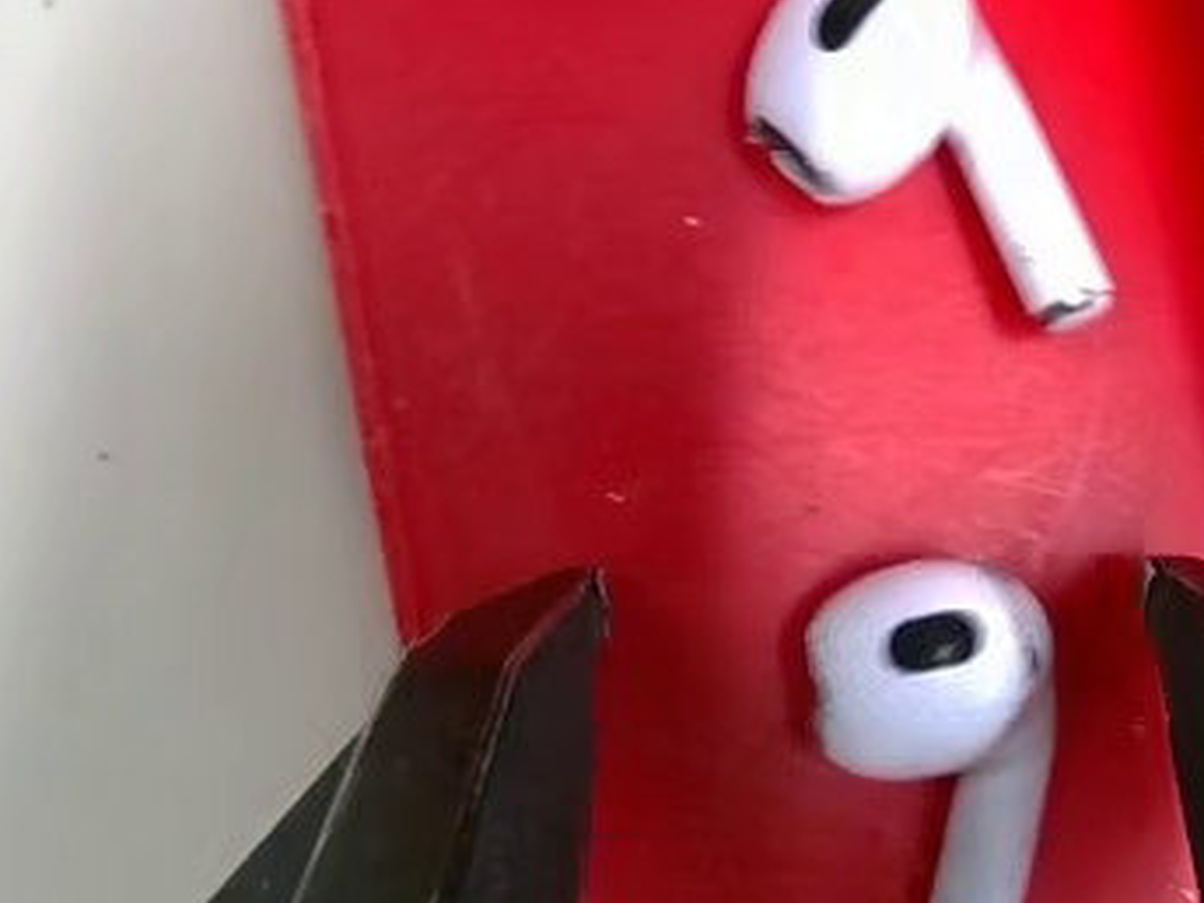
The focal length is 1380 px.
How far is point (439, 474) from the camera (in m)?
0.110
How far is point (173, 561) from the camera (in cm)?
11.2
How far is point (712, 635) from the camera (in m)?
0.109
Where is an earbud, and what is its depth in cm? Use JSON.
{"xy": [883, 64], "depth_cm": 10.2}
